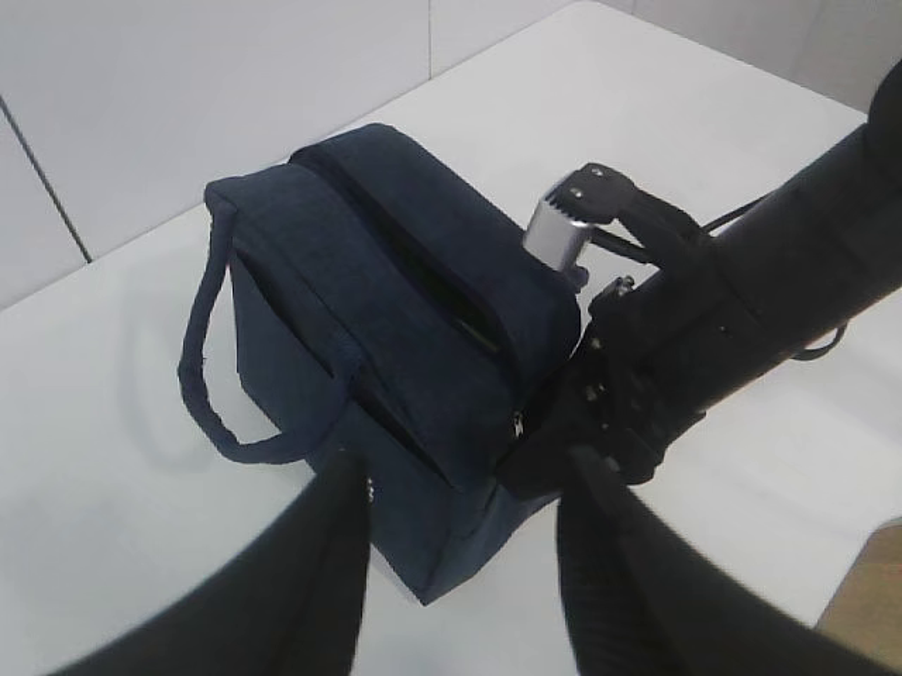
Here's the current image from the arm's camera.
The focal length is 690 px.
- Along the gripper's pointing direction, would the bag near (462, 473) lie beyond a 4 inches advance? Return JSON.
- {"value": true}
